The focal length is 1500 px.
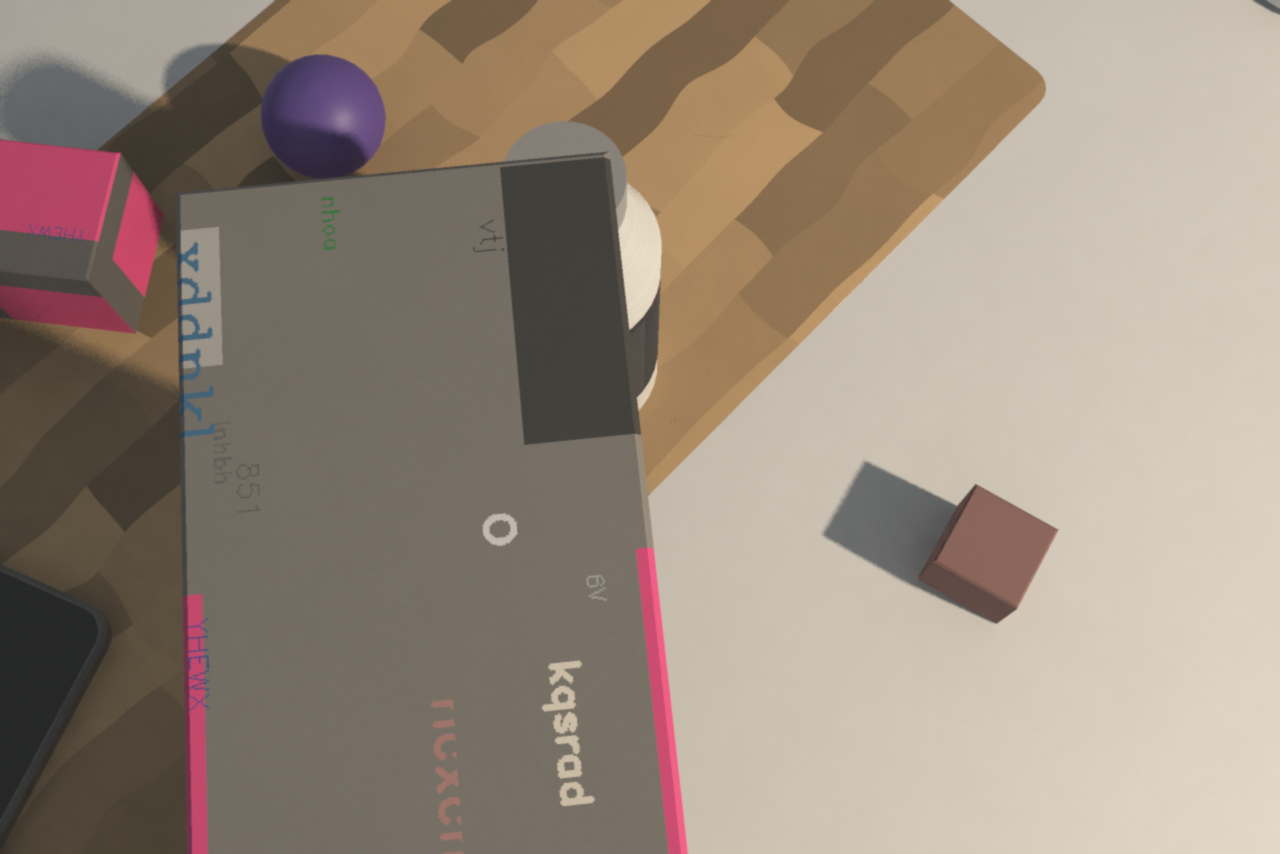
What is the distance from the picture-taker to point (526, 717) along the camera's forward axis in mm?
171

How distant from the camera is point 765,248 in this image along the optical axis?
1.626 feet

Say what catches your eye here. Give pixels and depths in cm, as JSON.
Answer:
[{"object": "ball", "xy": [323, 116], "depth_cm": 46.8}]

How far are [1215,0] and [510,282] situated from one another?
42.2 centimetres

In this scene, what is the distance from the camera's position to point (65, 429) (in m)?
0.477

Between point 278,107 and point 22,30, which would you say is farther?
point 22,30

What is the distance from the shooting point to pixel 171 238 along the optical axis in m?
0.496

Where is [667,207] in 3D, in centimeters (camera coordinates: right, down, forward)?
(0.9, -7.3, 50.0)

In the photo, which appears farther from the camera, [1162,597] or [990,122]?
[990,122]

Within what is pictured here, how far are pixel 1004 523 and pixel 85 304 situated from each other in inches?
11.33

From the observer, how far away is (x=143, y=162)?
505 millimetres

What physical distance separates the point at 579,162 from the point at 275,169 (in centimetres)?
33.7

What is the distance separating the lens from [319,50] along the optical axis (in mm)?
517

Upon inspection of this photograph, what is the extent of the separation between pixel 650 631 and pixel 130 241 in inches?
13.73

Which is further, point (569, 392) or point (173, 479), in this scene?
point (173, 479)

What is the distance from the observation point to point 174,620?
45.9cm

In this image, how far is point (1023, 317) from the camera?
489 millimetres

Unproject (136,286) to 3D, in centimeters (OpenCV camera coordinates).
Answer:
(-16.2, -4.5, 48.1)
